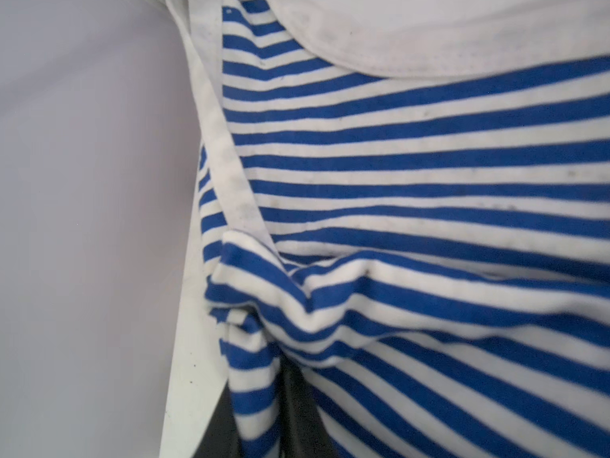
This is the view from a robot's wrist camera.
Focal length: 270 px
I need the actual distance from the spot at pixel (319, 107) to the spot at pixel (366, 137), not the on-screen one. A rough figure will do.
My estimate is 2 centimeters.
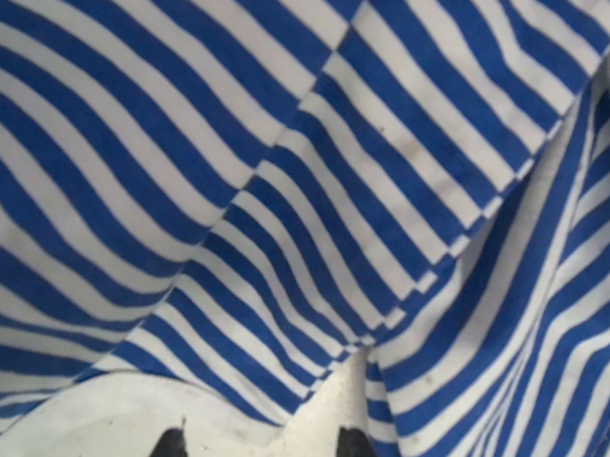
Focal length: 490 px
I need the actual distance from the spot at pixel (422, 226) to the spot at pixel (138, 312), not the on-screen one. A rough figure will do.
My estimate is 7 centimeters.
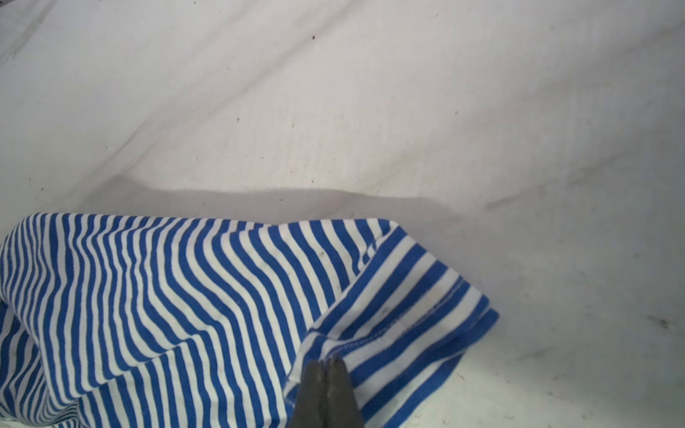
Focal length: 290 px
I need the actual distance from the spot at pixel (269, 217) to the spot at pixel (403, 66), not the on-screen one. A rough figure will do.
My estimate is 10 centimeters.
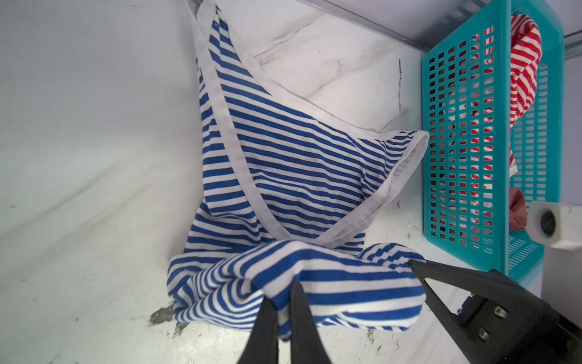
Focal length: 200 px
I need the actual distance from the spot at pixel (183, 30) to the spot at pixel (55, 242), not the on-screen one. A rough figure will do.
My estimate is 17 centimeters.
